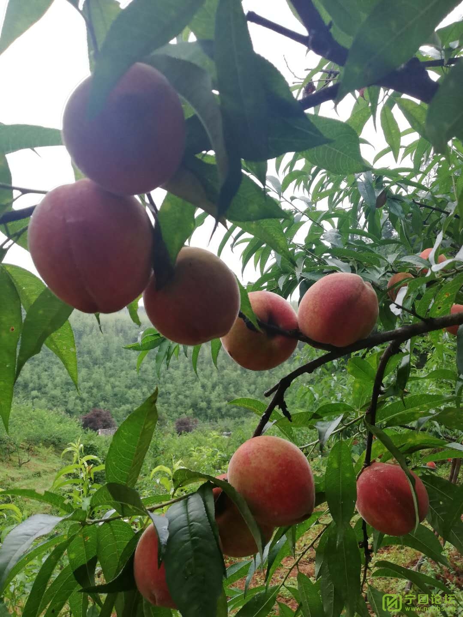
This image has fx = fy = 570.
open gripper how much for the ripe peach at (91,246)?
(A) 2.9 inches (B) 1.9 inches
A
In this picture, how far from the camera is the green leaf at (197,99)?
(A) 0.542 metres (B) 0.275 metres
B
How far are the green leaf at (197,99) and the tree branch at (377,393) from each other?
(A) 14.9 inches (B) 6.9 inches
A
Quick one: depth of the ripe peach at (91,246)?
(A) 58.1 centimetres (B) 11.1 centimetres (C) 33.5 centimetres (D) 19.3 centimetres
C
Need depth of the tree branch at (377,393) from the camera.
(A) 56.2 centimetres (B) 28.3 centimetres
A
